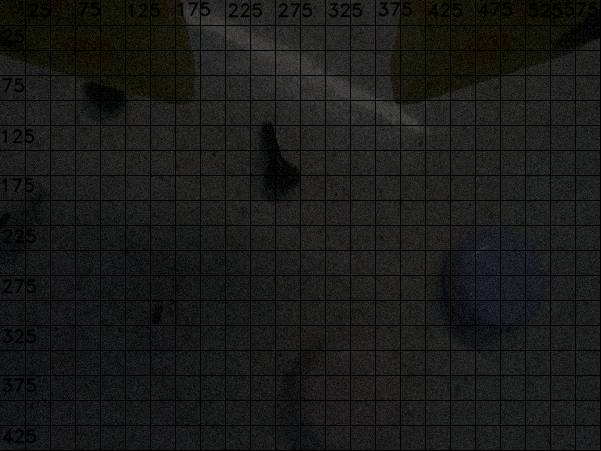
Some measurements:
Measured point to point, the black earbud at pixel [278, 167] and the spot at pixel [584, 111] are 7.3 inches apart.
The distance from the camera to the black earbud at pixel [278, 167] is 6.4 inches.
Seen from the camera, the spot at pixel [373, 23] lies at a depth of 7.5 inches.
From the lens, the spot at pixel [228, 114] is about 6.7 inches away.
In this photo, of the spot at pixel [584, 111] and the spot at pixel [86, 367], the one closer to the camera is the spot at pixel [86, 367].
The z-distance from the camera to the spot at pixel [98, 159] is 6.2 inches.
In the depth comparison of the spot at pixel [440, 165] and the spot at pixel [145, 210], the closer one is the spot at pixel [145, 210].
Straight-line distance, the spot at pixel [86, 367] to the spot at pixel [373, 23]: 8.2 inches.
